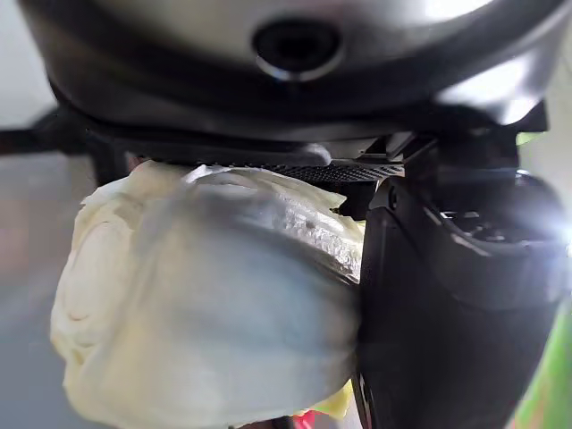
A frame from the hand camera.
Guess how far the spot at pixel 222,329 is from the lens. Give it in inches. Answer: 2.7 in.
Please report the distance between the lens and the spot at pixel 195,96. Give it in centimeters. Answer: 4.7 cm.
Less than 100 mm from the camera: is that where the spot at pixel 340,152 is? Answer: Yes.
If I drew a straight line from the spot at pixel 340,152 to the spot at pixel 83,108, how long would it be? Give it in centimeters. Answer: 5.2 cm.
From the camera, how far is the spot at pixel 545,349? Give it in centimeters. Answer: 4.7 cm.
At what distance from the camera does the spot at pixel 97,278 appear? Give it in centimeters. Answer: 7.5 cm.
